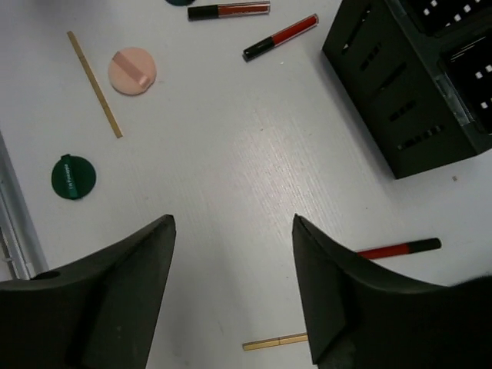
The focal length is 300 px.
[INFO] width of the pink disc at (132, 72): 5.9 centimetres
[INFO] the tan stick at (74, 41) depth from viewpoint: 37.7 centimetres
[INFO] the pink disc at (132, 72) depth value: 36.3 centimetres
